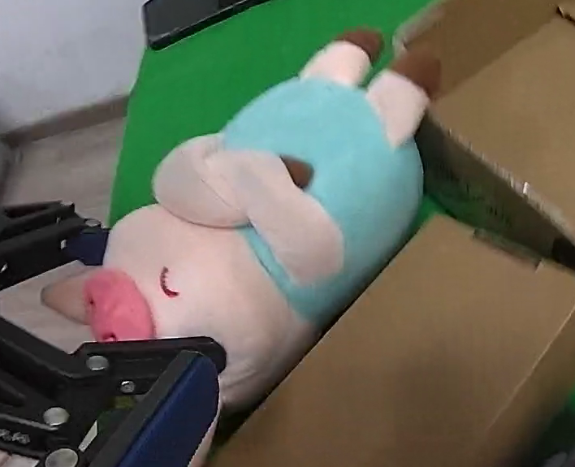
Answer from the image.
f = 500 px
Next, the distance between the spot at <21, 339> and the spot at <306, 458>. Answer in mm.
~109 millimeters

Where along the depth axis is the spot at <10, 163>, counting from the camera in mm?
~1541 millimeters

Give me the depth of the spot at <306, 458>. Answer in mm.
~176 millimeters

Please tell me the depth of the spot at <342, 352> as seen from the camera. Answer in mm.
~192 millimeters

